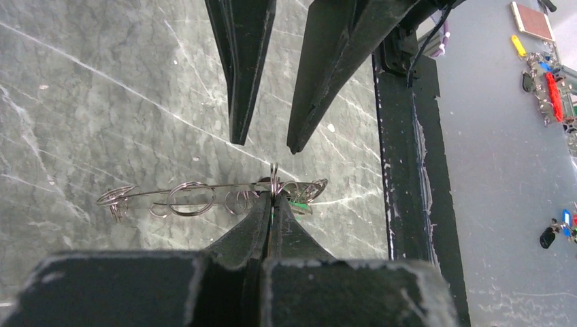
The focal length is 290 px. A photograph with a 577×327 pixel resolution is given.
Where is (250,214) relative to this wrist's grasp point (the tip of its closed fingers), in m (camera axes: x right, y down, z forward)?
(-0.008, 0.001, -0.038)

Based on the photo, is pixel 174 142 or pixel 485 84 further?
pixel 485 84

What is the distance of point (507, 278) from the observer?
1.362 feet

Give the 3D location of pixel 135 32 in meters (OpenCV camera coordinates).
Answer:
(-0.145, -0.126, 0.276)

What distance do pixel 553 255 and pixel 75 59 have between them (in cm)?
70.5

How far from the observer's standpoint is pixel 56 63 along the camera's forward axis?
0.242 metres

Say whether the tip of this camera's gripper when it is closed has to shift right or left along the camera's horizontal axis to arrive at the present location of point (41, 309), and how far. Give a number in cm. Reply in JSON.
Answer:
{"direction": "left", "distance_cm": 1.9}

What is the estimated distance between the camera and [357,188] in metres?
0.344

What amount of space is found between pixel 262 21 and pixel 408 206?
1.096ft

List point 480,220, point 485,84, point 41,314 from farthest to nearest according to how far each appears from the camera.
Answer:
point 485,84, point 480,220, point 41,314

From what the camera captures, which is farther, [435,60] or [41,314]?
[435,60]

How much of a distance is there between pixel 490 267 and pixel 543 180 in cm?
24.1

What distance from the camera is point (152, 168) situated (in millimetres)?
255

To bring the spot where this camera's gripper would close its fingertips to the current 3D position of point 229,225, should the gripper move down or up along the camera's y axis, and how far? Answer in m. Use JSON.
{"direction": "down", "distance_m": 0.038}

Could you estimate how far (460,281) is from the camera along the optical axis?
37.4 centimetres

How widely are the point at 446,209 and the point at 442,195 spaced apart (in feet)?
0.064

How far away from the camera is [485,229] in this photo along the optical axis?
0.421 meters

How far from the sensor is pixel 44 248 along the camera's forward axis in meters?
0.211

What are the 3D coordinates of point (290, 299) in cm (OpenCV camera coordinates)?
(0.0, 1.4, 3.1)

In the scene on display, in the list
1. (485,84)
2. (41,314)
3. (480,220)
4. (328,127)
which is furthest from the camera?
(485,84)

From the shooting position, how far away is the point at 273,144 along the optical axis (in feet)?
1.019

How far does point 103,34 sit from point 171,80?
0.069 m

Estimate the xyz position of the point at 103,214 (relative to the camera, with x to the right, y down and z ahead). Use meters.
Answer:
(-0.147, 0.039, 0.231)

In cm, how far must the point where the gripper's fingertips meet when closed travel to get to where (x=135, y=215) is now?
15.2

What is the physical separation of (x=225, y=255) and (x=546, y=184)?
664 mm

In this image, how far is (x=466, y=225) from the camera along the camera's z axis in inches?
15.94

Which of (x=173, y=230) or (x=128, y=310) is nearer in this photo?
(x=128, y=310)
